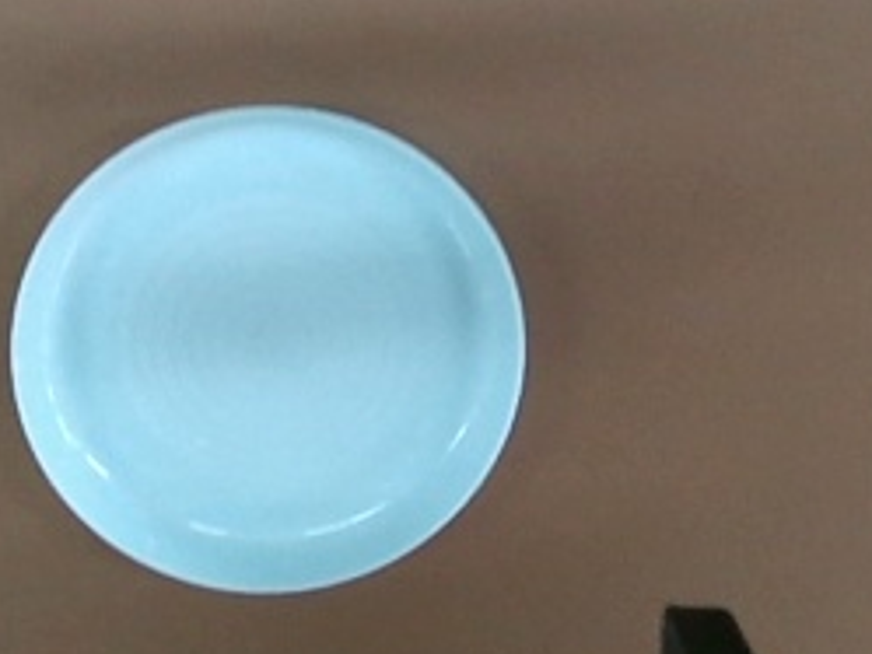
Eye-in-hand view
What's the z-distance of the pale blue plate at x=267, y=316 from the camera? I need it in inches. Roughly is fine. 20 inches
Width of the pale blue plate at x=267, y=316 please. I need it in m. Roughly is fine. 0.19 meters
